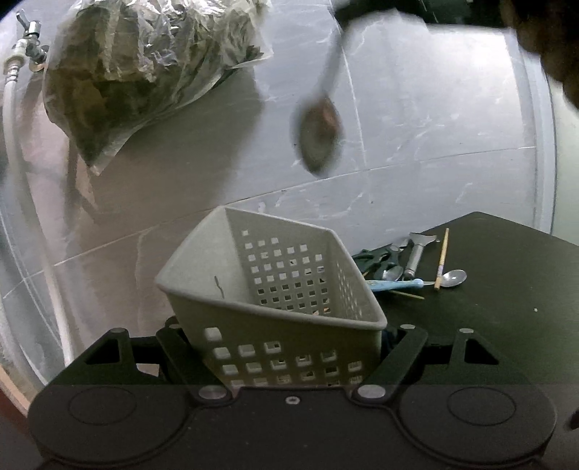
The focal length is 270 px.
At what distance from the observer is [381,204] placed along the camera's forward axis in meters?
0.47

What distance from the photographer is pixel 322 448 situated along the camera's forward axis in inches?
1.57

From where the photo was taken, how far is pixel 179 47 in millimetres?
183

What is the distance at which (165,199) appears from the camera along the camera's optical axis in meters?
0.36

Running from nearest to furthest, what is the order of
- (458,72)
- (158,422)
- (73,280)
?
(158,422) → (73,280) → (458,72)

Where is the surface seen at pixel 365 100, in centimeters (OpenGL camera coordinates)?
(12.5, 24.9, -39.9)

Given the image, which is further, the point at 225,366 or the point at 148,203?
the point at 148,203

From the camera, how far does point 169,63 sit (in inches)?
7.35

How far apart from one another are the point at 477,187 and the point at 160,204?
679 mm

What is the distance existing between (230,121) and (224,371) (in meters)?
0.35

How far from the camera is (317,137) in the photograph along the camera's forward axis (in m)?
0.40

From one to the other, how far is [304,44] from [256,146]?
19.1cm

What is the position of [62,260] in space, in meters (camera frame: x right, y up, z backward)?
(-0.380, -0.023, -0.321)

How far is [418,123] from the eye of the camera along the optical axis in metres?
0.44

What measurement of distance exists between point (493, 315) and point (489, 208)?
0.47m

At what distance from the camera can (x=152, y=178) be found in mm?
340

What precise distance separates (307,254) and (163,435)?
0.14 m

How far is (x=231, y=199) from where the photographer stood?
0.39 meters

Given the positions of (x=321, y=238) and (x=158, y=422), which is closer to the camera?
(x=158, y=422)

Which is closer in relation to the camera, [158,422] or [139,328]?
[158,422]

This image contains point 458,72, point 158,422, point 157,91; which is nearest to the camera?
point 158,422

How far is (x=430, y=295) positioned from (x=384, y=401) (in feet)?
1.03

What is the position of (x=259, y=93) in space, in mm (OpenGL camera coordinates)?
(-48, 225, -349)
